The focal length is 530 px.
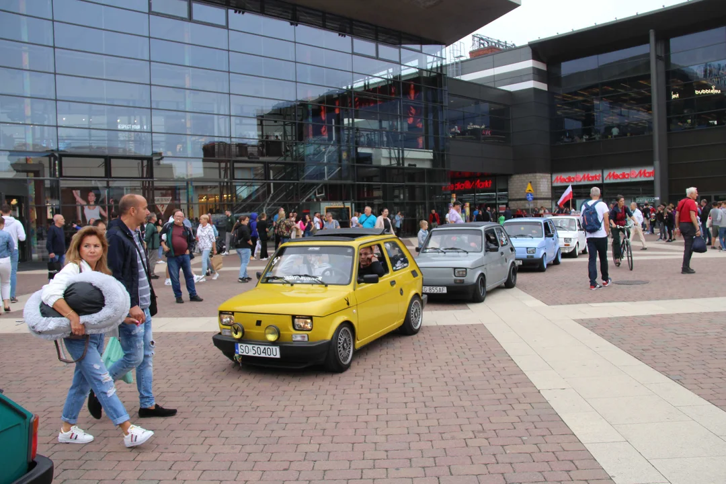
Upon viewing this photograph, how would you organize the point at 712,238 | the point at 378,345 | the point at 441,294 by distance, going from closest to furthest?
1. the point at 378,345
2. the point at 441,294
3. the point at 712,238

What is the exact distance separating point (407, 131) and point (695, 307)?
2393cm

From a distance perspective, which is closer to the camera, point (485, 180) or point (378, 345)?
point (378, 345)

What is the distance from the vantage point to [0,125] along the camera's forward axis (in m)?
19.4

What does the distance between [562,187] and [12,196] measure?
34935 millimetres

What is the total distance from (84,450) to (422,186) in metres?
29.0

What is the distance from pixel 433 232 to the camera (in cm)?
1188

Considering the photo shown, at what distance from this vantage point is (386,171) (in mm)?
30469

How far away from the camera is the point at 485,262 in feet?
35.3

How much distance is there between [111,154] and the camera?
70.9 feet

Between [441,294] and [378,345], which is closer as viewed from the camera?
[378,345]

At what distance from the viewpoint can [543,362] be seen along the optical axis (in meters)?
6.33

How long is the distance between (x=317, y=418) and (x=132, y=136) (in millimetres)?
20421

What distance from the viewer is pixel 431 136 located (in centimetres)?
3303

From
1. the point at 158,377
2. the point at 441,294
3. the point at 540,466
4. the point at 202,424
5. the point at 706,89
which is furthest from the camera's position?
the point at 706,89

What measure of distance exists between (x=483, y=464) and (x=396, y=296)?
371 centimetres

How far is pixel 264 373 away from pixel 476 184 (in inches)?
1488

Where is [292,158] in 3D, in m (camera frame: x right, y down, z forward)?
(-3.50, -4.09, 26.36)

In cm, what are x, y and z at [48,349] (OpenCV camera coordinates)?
(-448, 152, 760)

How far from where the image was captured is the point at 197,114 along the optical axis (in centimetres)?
2380

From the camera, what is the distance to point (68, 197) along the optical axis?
2062 cm

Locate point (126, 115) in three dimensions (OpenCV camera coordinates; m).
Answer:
(-9.74, -5.22, 22.05)

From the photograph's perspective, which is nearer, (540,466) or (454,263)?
(540,466)
